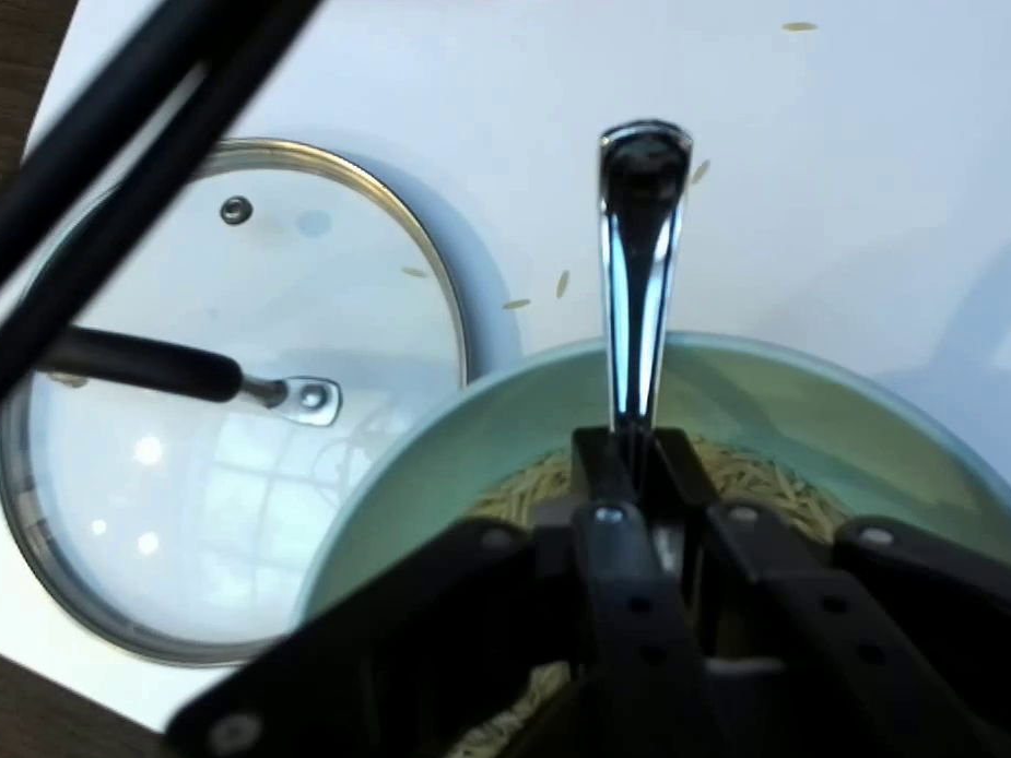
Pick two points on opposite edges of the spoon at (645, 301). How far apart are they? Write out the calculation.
Actual span: about 5.9 cm
Edge pixels: (645, 120), (645, 422)
Apparent span = 422 - 120 = 302 px
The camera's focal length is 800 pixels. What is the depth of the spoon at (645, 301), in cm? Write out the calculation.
Distance = focal length * actual span / apparent span = 800 * 5.9 / 302 = 15.6 cm
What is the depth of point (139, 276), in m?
0.28
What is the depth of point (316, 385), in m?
0.23
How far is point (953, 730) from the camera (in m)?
0.07
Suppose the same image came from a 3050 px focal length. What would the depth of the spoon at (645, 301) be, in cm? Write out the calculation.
Distance = focal length * actual span / apparent span = 3050 * 5.9 / 302 = 59.6 cm
